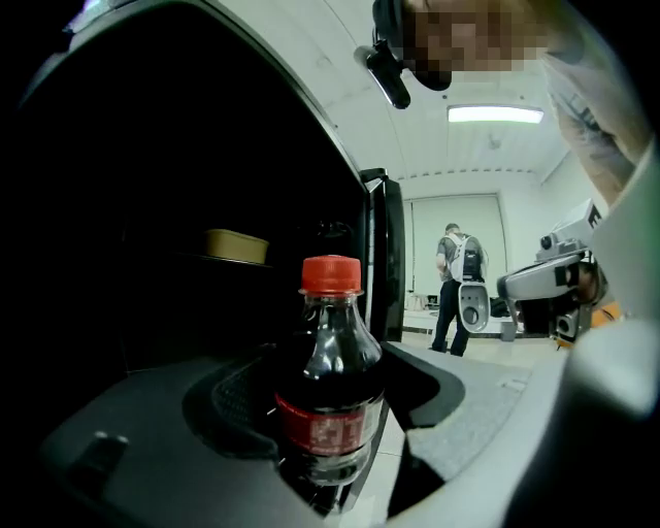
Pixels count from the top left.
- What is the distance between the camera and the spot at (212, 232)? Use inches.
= 7
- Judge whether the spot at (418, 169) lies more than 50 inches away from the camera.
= Yes.
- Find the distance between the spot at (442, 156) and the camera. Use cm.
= 196
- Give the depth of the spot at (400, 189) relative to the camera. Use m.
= 0.26
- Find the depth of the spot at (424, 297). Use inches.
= 101
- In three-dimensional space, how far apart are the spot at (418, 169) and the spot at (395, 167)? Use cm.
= 45
